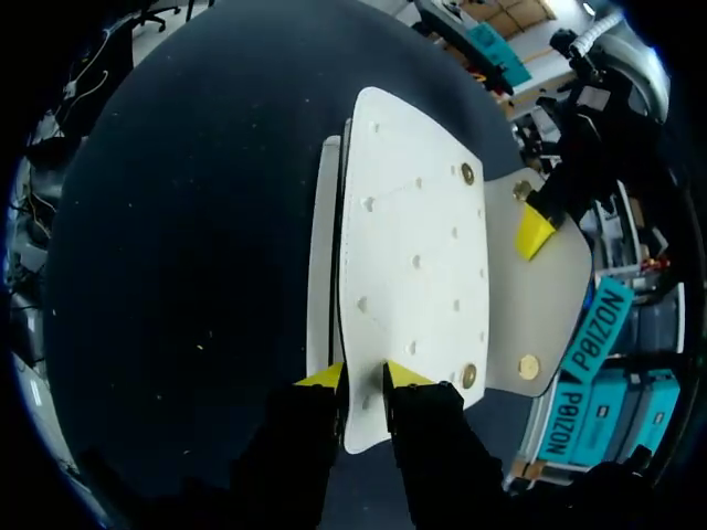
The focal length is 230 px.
Find the distance between the point at (414, 239) and the camera. Measure in m. Round it. Just the number. -> 0.12
The point at (334, 387) — depth? Measure in m. Round it. Just the number. -> 0.08
What's the distance to the point at (548, 322) from the camera position? Measure in m. Round it. Just the number. -> 0.13
What's the z-distance of the point at (436, 361) from the camera? Measure in m. Round it. Just the number. -> 0.13
How far from the point at (447, 283) is the point at (548, 322)? Measure in m. Round it. Just the number. -> 0.09
The point at (436, 361) and the point at (414, 239): distance? Measure in m. Round it. Just the number. -> 0.07
What's the camera's distance to the point at (447, 283)? Measure in m. Round it. Just the number. -> 0.14
